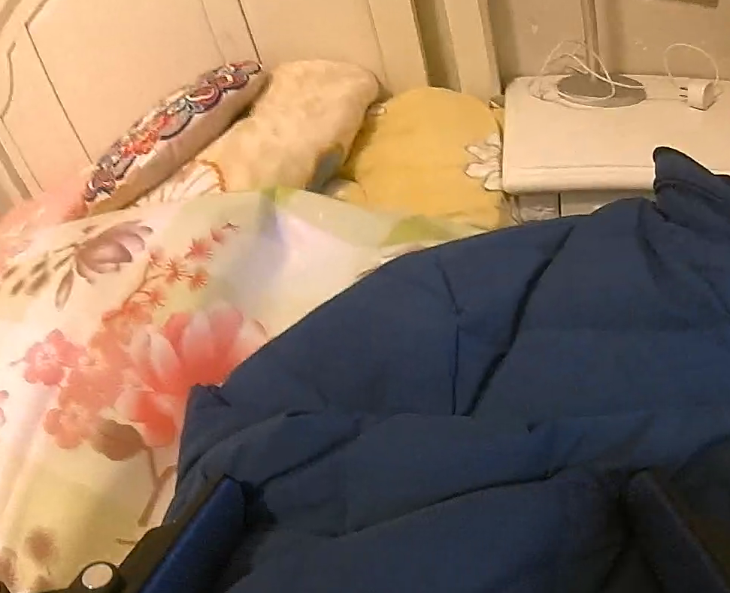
What is the distance between the camera and the dark blue quilted jacket @ x=586, y=380? Answer in a sentence.
Its depth is about 5.2 in.
depth of the white nightstand @ x=646, y=132
Tell me briefly.
Maybe 21.4 in.
Need depth of the white headboard @ x=173, y=4 from the camera. Tell me briefly.
32.0 in from the camera.
Depth-wise, how much farther is the spot at pixel x=209, y=85 than the spot at pixel x=573, y=429? Answer in a sentence.
That's about 22.8 in.
At what distance from the camera does the spot at pixel x=652, y=422 appear? Tell me briefly.
About 4.5 in.
Now determine: the spot at pixel x=645, y=585 or the spot at pixel x=174, y=378, which is farther from the camera? Answer in a sentence.
The spot at pixel x=174, y=378 is the farther one.
Roughly how far is the white nightstand @ x=646, y=132 from the white headboard @ x=173, y=4 in the actual scene? Tell me briefly.
Best guess: 37.7 in.
